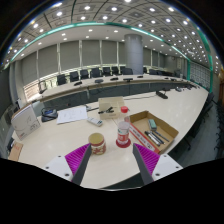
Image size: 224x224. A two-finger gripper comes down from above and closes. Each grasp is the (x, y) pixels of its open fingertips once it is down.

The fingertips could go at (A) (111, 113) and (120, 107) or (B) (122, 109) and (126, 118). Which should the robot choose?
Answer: B

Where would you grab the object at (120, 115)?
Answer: [[116, 112], [132, 115]]

